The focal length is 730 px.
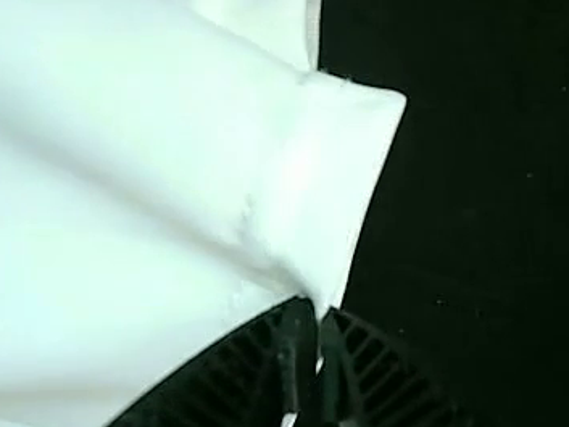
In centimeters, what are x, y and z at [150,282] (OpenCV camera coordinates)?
(-3.1, 1.6, 17.4)

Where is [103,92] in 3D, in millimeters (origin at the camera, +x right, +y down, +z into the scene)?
(-39, -26, 161)

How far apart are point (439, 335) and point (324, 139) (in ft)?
0.241

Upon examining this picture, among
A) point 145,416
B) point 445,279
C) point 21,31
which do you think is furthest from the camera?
point 445,279

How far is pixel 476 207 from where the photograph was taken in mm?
196

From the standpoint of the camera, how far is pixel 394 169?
0.640 feet

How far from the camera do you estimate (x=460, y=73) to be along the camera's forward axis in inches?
7.44

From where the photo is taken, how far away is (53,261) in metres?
0.176

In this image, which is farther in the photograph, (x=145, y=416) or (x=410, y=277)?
(x=410, y=277)

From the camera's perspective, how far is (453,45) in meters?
0.188

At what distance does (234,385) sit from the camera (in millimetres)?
110

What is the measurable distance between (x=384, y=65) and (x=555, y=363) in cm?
9.6

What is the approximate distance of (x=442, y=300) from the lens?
201 millimetres

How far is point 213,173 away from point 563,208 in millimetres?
96

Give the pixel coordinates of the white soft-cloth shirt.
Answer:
(41, 152)

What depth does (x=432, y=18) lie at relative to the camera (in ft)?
0.613

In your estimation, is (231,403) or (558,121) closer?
(231,403)

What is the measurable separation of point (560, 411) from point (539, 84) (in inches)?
3.66
